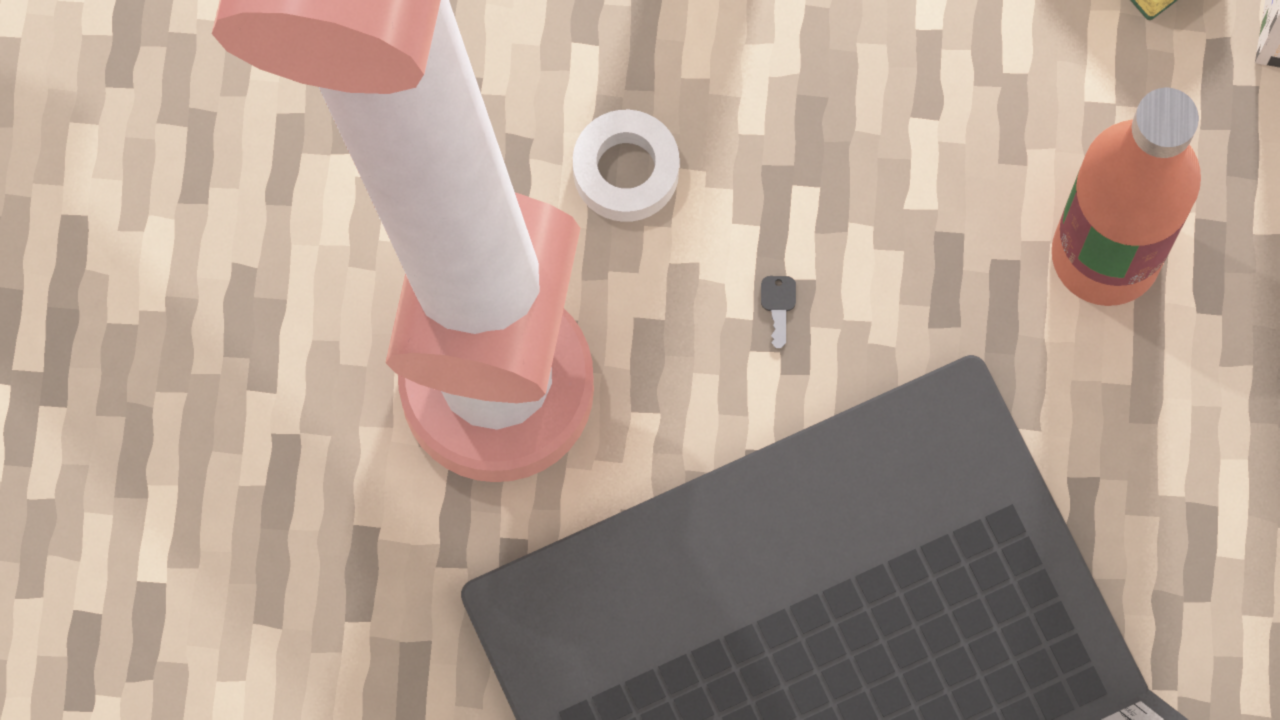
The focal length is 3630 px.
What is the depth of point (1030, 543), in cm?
190.9
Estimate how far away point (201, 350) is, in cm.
194.8
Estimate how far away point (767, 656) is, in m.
1.894
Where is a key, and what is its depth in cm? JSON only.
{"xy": [778, 304], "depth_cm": 195.2}
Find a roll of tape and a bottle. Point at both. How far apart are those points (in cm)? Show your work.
Roll of tape: pixel (632, 133), depth: about 196.1 cm
Bottle: pixel (1129, 201), depth: about 180.3 cm
Offset across the image: about 25.1 cm
Depth offset = 196.1 - 180.3 = 15.8 cm
Straight-line distance = sqrt(offset across the image^2 + depth offset^2) = sqrt(25.1^2 + 15.8^2) = 29.7 cm
